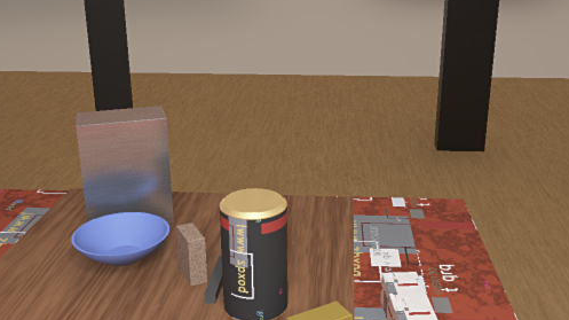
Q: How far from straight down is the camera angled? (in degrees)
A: 69 deg
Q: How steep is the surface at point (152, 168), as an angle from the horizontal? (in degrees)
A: 90 deg
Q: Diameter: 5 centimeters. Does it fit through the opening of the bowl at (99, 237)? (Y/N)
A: Y
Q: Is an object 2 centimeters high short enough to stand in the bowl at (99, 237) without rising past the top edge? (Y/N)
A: Y
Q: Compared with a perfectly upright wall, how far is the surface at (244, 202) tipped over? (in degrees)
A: 90 deg
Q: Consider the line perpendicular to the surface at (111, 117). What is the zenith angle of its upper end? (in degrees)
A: 1 deg
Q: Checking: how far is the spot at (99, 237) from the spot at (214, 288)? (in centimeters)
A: 18 centimeters
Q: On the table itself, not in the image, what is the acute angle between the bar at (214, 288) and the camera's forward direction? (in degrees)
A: 6 deg
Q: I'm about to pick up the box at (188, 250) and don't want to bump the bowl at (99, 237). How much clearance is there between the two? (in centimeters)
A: 2 centimeters
